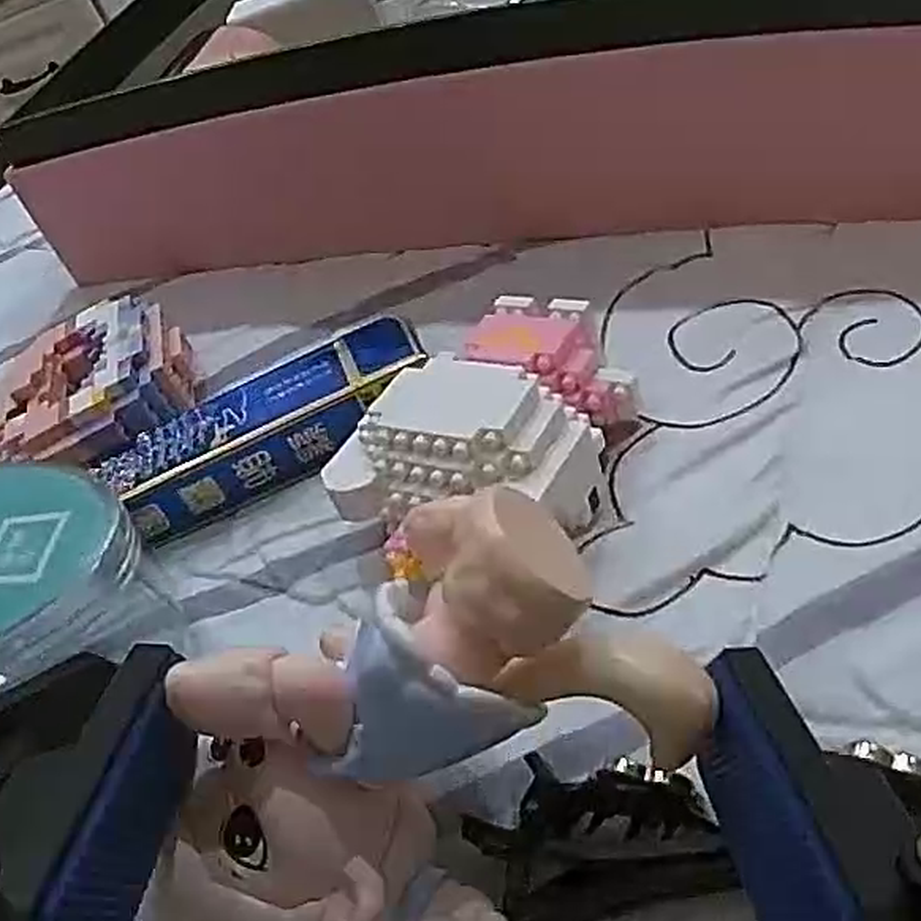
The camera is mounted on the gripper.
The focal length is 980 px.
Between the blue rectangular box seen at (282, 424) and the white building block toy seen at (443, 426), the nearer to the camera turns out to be the white building block toy.
